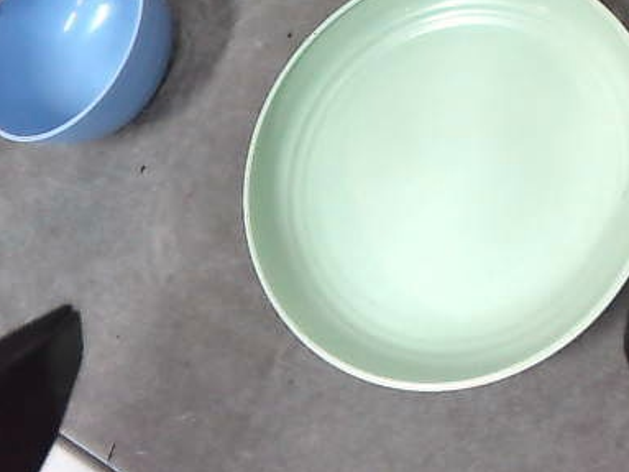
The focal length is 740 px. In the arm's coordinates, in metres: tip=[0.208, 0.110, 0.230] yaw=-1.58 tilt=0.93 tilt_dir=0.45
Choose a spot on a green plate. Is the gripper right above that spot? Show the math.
Green plate: at (455, 168)
Spot straight below the gripper: (623, 422)
Offset right in the image ≈ -0.057 m
Offset up in the image ≈ 0.112 m
Image right, in the arm's axes = (cos(yaw), sin(yaw)) = (cos(-1.58), sin(-1.58)) = (-0.009, -1.000)
Image up, in the arm's axes = (-sin(yaw), cos(yaw)) = (1.000, -0.009)
Move = offset right * image right + offset up * image up = -0.057 * (-0.009, -1.000) + 0.112 * (1.000, -0.009) = (0.113, 0.056) m
Goal = tip + move = (0.208, 0.110) + (0.113, 0.056) = (0.321, 0.166) m
Distance to move = sqrt(0.113^2 + 0.056^2) = 0.126 m
Lined up (within 0.02 m)? 0.126 >= 0.02, so no
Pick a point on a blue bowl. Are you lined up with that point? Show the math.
Blue bowl: at (74, 48)
Spot straight below the gripper: (623, 422)
Offset right in the image ≈ -0.313 m
Offset up in the image ≈ 0.243 m
Image right, in the arm's axes = (cos(yaw), sin(yaw)) = (cos(-1.58), sin(-1.58)) = (-0.009, -1.000)
Image up, in the arm's axes = (-sin(yaw), cos(yaw)) = (1.000, -0.009)
Move = offset right * image right + offset up * image up = -0.313 * (-0.009, -1.000) + 0.243 * (1.000, -0.009) = (0.246, 0.311) m
Goal = tip + move = (0.208, 0.110) + (0.246, 0.311) = (0.454, 0.421) m
Distance to move = sqrt(0.246^2 + 0.311^2) = 0.397 m
Lined up (within 0.02 m)? 0.397 >= 0.02, so no
